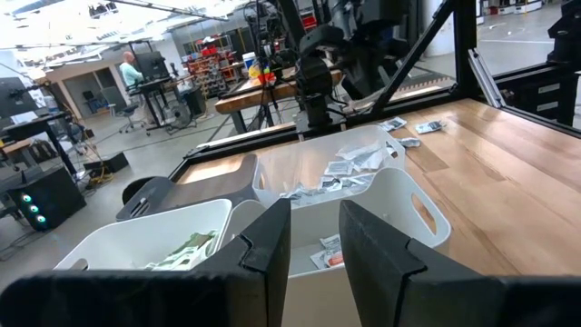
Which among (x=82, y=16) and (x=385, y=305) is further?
(x=82, y=16)

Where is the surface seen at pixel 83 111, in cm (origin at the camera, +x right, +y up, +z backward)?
(-313.6, 82.9, -436.5)

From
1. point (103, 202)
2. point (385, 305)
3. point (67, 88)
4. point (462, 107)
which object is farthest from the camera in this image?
point (67, 88)

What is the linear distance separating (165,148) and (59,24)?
6.973 feet

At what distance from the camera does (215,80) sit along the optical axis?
4444mm

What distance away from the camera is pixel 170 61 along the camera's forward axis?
4.39m

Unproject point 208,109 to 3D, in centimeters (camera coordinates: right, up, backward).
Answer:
(-134.1, 90.4, -465.0)

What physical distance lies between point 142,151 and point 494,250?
14.403 ft

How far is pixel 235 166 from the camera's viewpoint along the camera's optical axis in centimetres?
74.6

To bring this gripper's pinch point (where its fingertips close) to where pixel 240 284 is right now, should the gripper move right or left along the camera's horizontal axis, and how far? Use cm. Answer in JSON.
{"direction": "left", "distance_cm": 1.7}

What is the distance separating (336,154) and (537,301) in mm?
590

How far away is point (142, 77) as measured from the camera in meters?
4.25

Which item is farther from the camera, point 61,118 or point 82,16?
point 82,16

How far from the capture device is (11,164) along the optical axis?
3013 millimetres

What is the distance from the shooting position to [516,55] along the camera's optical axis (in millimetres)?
2749

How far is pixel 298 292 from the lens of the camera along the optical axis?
0.776 ft

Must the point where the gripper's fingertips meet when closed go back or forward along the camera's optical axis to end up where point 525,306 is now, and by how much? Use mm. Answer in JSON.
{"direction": "back", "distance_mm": 73}

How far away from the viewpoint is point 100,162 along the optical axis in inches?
135.40

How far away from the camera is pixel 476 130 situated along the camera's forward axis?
1.834ft

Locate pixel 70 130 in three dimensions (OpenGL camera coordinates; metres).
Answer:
(-2.762, 0.449, -3.607)

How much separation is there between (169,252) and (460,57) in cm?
75.0

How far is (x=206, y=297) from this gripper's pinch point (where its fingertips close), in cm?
7.8

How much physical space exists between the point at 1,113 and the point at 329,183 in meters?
4.10

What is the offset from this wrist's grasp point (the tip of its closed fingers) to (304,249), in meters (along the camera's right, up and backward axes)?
(0.004, -0.085, -0.259)

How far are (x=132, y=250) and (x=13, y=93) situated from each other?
13.760ft

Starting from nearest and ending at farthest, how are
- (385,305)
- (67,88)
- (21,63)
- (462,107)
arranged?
(385,305) → (462,107) → (21,63) → (67,88)

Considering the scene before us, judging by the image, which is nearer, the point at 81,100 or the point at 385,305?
the point at 385,305
